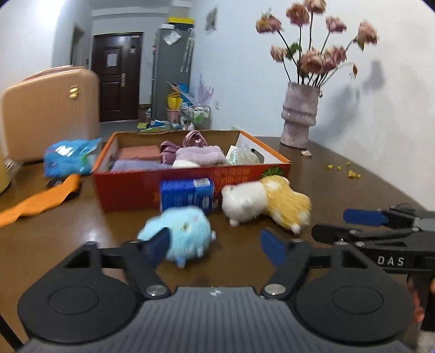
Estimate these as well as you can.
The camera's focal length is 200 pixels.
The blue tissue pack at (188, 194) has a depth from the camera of 268 millimeters.
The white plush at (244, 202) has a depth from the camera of 269 millimeters.
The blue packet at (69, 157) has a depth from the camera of 343 millimeters.
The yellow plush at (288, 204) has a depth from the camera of 268 millimeters.
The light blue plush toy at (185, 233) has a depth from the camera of 210 millimeters.
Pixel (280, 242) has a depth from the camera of 110 millimeters.
